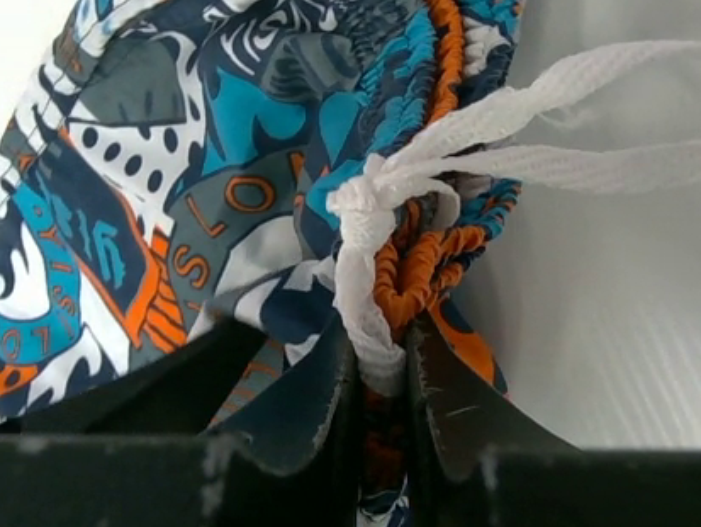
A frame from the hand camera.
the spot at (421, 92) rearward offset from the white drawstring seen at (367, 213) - 2.3 cm.
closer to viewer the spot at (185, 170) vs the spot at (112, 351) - The spot at (185, 170).
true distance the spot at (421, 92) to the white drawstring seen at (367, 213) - 3.9 cm.
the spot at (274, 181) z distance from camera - 22.0 cm.
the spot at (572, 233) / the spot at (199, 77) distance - 12.4 cm.
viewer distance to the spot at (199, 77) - 21.2 cm.
